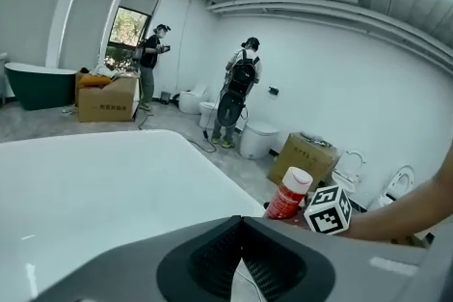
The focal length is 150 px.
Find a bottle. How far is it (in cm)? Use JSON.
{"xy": [297, 182], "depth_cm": 27.9}
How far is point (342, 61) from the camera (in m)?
1.56
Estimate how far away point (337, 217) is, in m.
0.23
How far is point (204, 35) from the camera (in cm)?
265.3
